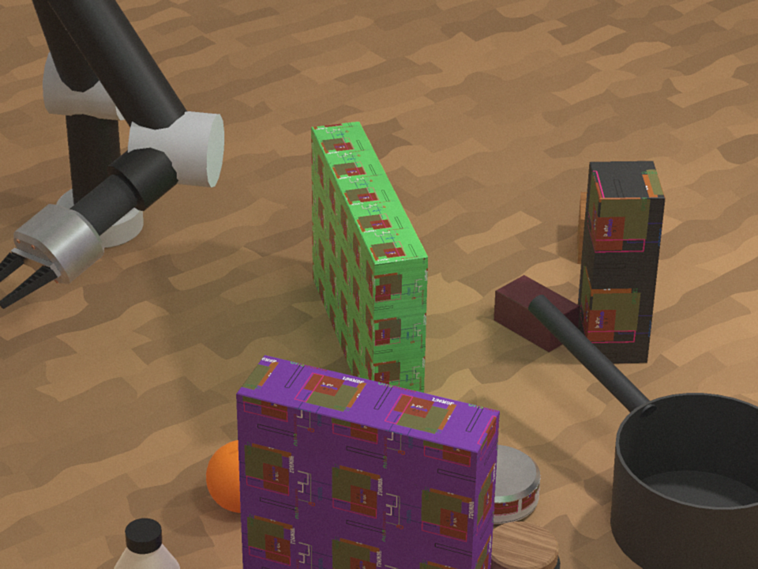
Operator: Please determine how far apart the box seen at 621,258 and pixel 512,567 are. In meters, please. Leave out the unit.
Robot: 0.45
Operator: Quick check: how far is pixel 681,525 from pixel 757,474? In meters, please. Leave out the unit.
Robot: 0.17
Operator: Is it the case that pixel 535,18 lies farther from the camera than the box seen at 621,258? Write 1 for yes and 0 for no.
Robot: 1
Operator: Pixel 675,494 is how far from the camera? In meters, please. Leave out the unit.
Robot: 1.86
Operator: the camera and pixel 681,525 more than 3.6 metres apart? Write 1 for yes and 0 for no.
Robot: 0
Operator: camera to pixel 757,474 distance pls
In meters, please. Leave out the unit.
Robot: 1.86
